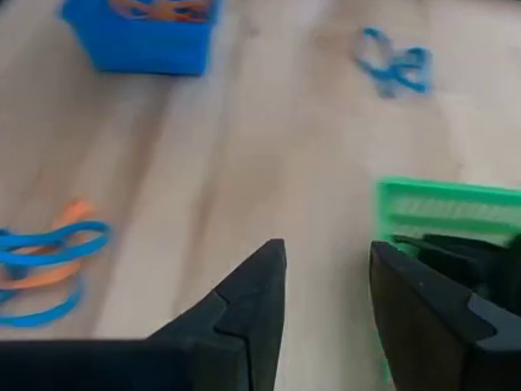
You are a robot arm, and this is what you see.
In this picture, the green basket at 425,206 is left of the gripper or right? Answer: The green basket at 425,206? right.
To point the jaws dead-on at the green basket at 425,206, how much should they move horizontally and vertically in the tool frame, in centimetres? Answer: You'd move 6.9 centimetres right and 3.8 centimetres down.
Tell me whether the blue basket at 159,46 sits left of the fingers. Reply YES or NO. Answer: YES.
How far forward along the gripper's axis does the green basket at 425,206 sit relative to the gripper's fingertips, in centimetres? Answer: Roughly 12.3 centimetres.
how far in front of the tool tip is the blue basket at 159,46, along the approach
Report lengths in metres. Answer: 0.234 metres.
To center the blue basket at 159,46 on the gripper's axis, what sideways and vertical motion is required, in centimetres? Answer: You'd move 11.5 centimetres left and 5.1 centimetres up.
